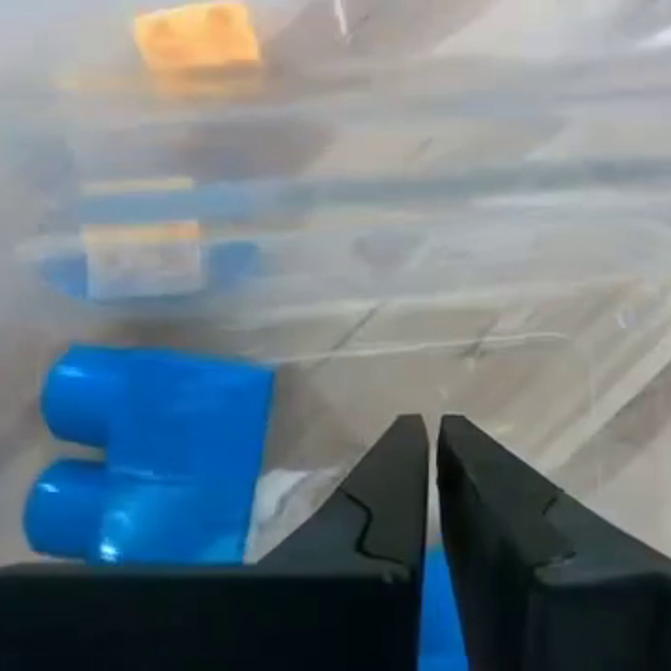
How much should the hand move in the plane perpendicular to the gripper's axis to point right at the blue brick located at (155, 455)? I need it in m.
Move 0.067 metres to the left and 0.024 metres down to align with the blue brick located at (155, 455).
